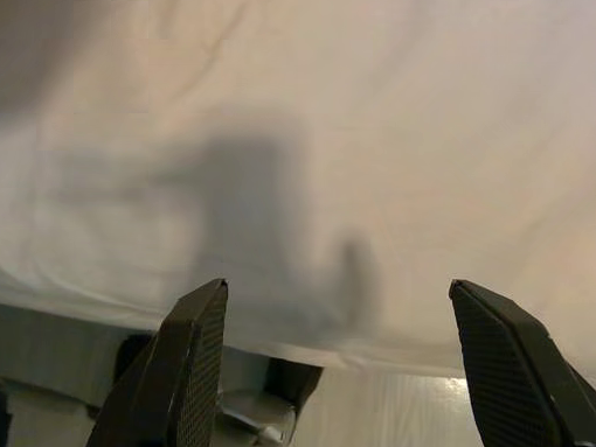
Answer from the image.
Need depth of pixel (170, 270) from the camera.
211 mm
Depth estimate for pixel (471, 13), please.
194 mm
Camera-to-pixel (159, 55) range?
214 mm
